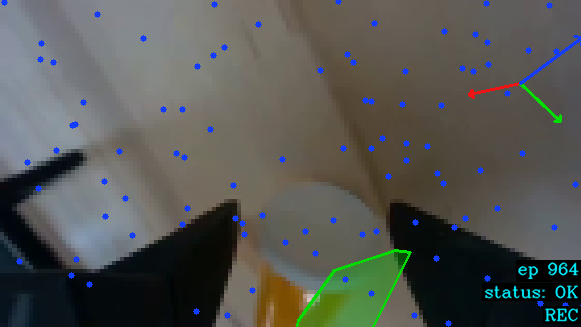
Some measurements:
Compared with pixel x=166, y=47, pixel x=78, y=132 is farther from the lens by 5.9 centimetres.
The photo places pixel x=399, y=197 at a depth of 11.2 centimetres.
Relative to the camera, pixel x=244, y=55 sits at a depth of 11.1 centimetres.
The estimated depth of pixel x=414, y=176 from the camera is 10.6 centimetres.
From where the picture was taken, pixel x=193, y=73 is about 12.6 centimetres away.
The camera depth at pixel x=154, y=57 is 13.0 centimetres.
